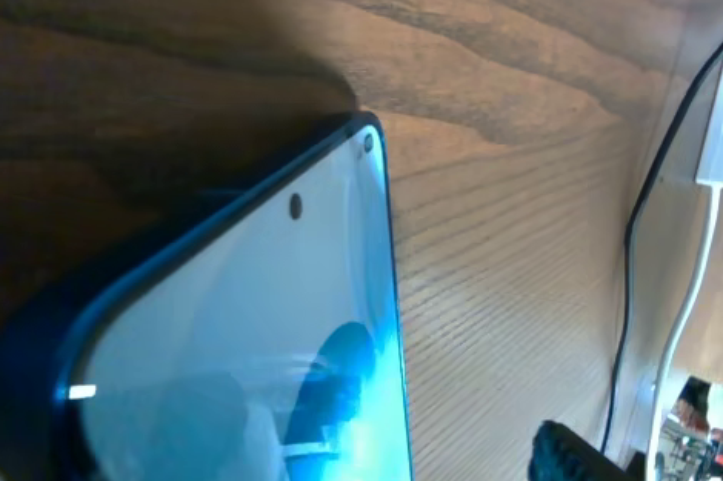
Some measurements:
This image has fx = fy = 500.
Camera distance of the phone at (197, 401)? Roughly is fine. 6 centimeters
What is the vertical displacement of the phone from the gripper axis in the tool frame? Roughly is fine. up: 3 centimeters
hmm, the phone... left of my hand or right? left
